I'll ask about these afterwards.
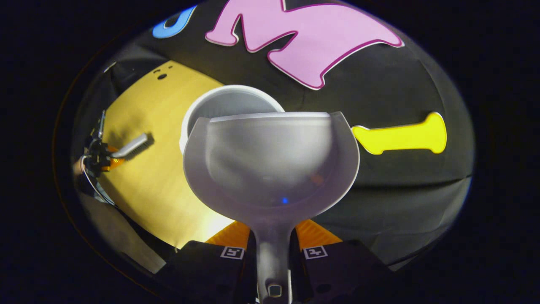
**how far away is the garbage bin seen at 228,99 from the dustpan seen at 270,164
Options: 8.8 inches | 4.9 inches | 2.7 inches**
8.8 inches

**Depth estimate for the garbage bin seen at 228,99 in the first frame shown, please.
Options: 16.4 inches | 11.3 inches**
11.3 inches

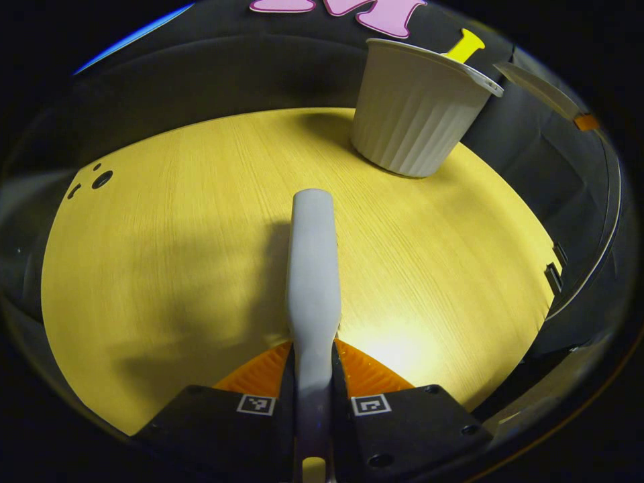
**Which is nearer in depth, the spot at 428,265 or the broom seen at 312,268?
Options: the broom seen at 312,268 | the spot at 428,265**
the broom seen at 312,268

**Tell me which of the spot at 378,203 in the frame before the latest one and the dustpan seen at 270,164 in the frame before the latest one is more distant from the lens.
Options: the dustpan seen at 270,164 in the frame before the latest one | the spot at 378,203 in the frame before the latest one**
the spot at 378,203 in the frame before the latest one

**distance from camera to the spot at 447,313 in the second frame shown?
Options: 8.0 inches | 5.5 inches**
8.0 inches

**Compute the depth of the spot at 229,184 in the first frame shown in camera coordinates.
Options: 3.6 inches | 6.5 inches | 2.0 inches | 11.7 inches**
6.5 inches

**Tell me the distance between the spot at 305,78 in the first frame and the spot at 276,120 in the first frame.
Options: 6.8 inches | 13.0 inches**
6.8 inches

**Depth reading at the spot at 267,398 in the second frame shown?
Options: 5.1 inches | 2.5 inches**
2.5 inches

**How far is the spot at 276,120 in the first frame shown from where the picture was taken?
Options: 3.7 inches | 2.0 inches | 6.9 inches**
6.9 inches

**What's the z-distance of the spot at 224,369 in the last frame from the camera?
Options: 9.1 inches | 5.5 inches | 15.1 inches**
5.5 inches

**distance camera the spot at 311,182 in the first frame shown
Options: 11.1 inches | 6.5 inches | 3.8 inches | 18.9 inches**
6.5 inches

